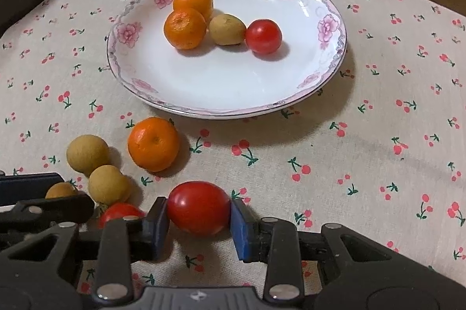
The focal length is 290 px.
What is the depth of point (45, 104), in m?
0.238
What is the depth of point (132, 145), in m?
0.182
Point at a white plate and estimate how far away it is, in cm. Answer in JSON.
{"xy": [207, 81], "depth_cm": 21.7}
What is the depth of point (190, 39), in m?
0.220
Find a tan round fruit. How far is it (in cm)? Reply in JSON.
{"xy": [87, 152], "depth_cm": 18.2}
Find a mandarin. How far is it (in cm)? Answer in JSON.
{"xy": [154, 138], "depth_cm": 17.8}
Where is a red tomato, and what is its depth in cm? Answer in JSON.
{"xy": [198, 207], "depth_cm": 13.4}
